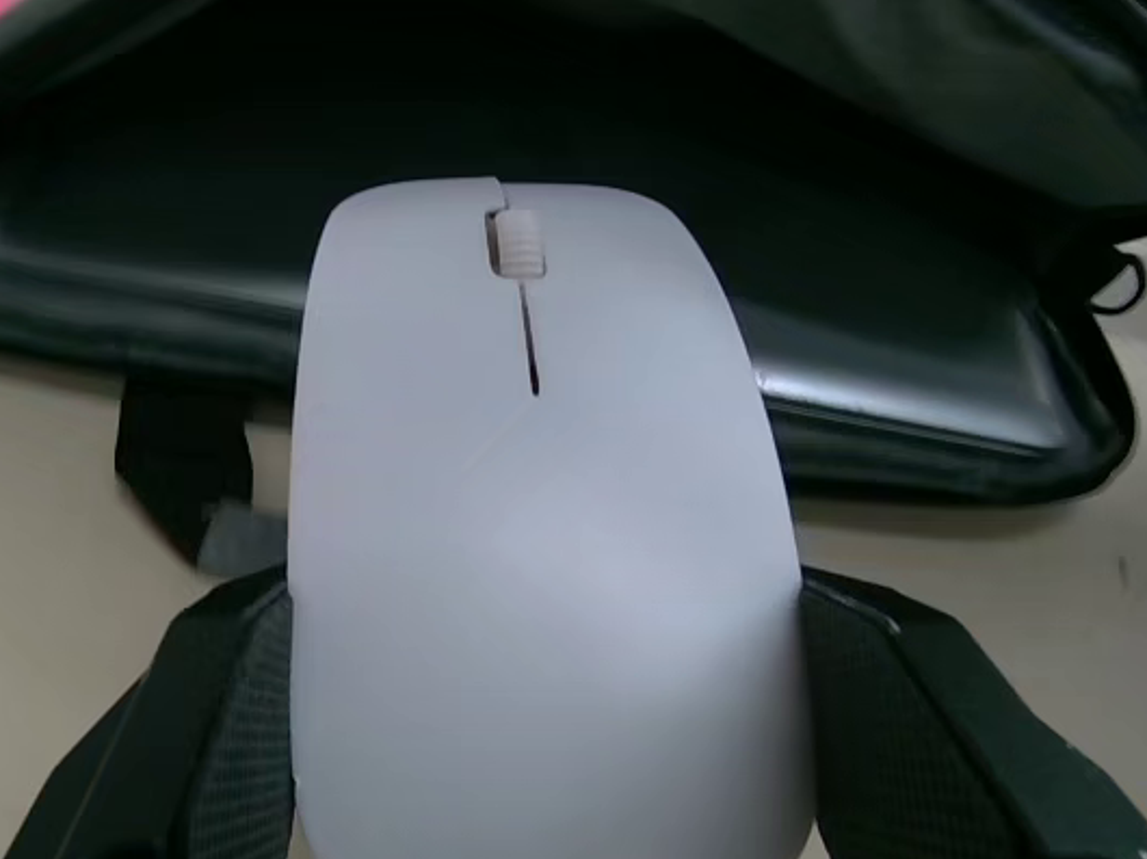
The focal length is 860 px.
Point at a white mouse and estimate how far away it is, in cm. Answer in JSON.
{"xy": [555, 741], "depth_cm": 8.3}
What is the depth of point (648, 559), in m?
0.089
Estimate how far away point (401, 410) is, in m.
0.098
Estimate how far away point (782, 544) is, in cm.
9.1
